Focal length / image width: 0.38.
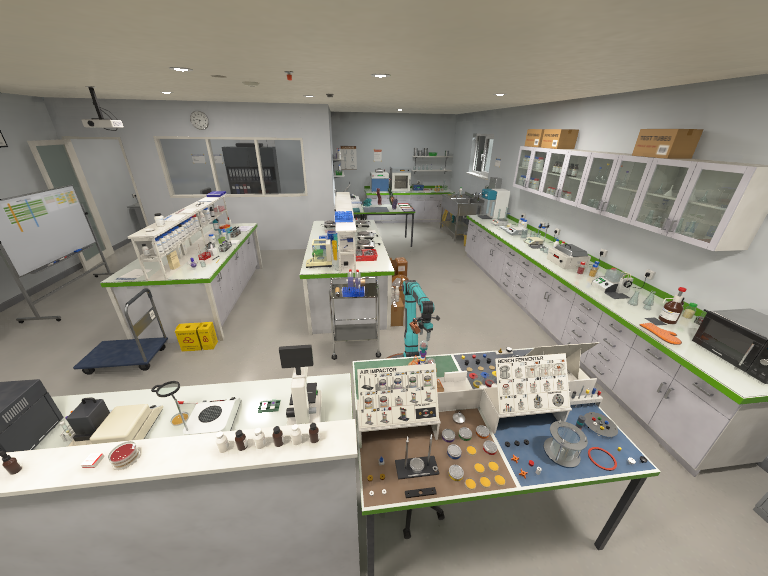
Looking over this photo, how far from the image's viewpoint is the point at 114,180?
674.2 cm

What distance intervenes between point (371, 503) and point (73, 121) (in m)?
7.565

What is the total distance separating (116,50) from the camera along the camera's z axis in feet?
6.337

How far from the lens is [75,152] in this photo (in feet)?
18.557

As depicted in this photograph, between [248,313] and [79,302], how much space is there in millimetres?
2603

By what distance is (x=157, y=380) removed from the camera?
3249 mm

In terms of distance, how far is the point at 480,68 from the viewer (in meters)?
2.317

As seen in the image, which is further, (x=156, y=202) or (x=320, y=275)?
(x=156, y=202)

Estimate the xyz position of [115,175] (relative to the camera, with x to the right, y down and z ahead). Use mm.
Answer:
(-5768, -2417, 6779)

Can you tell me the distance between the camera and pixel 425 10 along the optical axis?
1.219 m

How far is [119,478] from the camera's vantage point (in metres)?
1.211

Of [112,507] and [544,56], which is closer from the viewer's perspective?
[112,507]

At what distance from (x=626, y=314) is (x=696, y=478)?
1312 mm

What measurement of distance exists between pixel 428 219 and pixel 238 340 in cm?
646.0

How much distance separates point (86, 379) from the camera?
10.656ft

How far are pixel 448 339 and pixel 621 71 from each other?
9.622 ft

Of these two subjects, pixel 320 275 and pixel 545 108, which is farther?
pixel 545 108

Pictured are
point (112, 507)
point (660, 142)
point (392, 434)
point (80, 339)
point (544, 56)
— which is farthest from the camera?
point (80, 339)

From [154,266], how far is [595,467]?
4.528 m

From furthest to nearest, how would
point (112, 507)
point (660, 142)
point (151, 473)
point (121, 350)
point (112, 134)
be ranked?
point (112, 134) > point (121, 350) > point (660, 142) > point (112, 507) > point (151, 473)

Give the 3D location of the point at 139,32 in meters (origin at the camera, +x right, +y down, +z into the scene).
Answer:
(-1.206, -1.260, 1.557)

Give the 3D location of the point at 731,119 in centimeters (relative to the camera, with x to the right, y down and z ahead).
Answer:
(283.5, -137.5, 257.5)

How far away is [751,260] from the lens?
2490 millimetres
